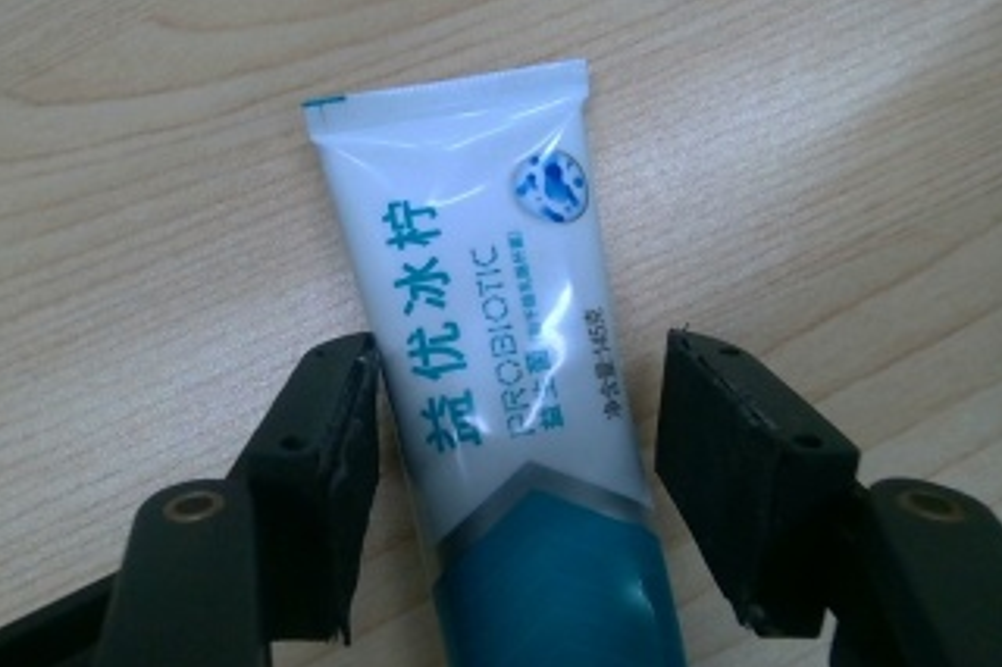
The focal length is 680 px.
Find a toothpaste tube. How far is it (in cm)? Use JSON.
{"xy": [452, 155], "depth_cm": 9.0}
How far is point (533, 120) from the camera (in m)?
0.092
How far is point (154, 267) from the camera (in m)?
0.120
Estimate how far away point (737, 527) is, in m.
0.074
